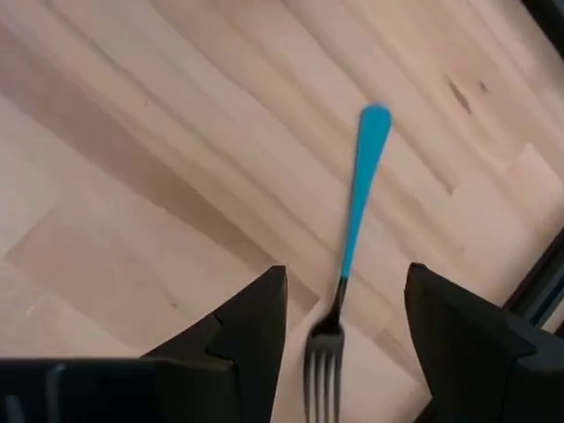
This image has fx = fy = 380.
Relative to my fingers, the blue-handled fork at pixel (355, 221) is on my right.
In the gripper's forward direction, the gap from the tips to the blue-handled fork at pixel (355, 221) measures 5.3 inches.
